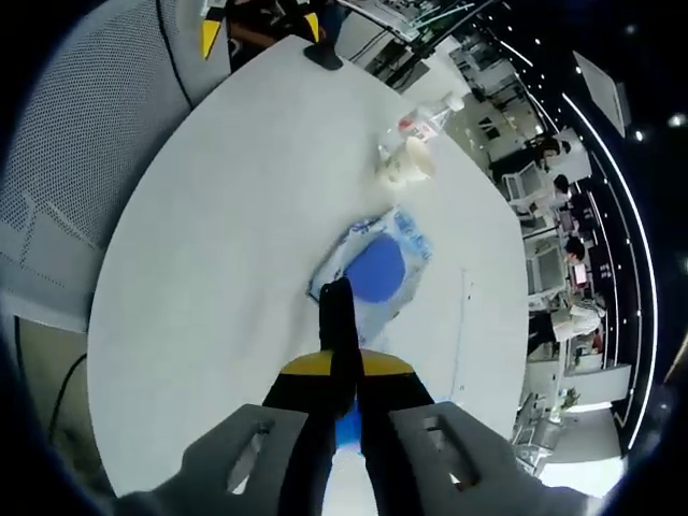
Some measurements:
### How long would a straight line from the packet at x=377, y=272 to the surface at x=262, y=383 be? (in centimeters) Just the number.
19.8

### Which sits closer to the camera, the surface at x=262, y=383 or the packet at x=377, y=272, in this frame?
surface at x=262, y=383

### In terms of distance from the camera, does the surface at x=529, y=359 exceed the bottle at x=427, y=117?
Yes.

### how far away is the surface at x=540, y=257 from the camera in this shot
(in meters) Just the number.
1.629

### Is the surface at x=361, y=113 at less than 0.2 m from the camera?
No.

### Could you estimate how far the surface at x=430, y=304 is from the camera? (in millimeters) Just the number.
362

